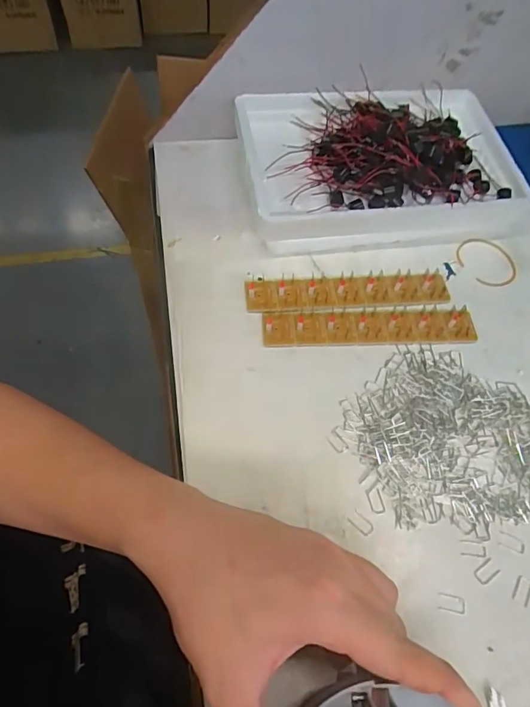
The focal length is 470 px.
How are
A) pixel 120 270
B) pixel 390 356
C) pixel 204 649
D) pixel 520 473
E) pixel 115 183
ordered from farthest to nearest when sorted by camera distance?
1. pixel 120 270
2. pixel 115 183
3. pixel 390 356
4. pixel 520 473
5. pixel 204 649

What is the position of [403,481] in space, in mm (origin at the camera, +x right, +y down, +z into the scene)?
(91, 84, 310)

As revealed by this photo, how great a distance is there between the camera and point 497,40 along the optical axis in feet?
1.52

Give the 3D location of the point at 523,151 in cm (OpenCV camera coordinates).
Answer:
(27.9, -21.9, 50.8)

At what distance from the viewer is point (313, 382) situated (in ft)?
1.13

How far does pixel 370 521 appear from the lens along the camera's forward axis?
0.974 ft

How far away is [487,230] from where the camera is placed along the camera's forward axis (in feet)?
1.40

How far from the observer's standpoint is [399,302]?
38.3 cm

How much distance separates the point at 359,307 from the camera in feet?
1.24

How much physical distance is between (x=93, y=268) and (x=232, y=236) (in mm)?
984

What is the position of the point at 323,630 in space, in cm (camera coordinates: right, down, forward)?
(2.6, 12.3, 20.9)

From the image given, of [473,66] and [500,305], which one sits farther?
[473,66]

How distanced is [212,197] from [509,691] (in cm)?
40.7

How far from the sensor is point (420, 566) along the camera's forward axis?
284 mm

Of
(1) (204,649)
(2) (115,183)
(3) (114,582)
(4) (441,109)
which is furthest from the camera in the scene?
(2) (115,183)

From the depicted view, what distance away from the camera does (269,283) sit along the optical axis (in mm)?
380

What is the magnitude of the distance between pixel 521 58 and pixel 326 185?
283mm

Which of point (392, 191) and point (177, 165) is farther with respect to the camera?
point (177, 165)

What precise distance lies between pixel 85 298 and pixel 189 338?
101.2cm

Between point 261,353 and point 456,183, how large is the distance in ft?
0.78

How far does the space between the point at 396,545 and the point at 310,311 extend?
0.18 meters

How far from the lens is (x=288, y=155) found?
416 mm

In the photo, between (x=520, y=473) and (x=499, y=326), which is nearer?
(x=520, y=473)
